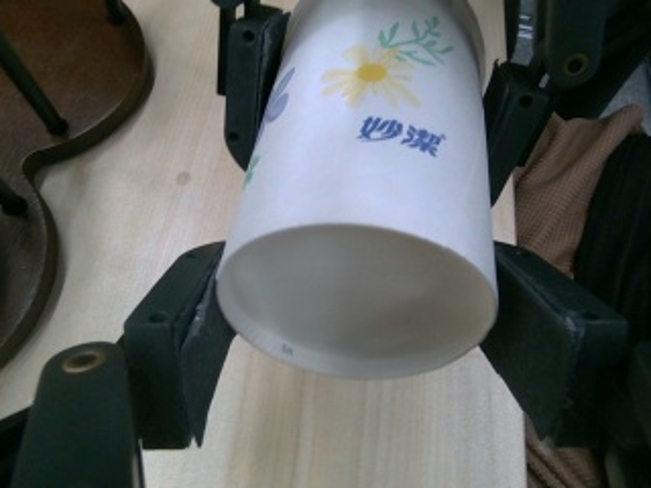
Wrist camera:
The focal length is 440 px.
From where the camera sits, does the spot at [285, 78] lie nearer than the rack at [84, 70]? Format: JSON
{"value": true}

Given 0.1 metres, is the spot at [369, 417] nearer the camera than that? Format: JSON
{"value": false}

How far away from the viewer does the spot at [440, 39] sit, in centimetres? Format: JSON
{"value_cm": 8.4}

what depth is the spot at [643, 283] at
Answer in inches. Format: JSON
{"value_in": 9.4}

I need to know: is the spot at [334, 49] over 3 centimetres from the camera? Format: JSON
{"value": true}

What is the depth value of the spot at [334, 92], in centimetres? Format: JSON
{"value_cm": 7.5}

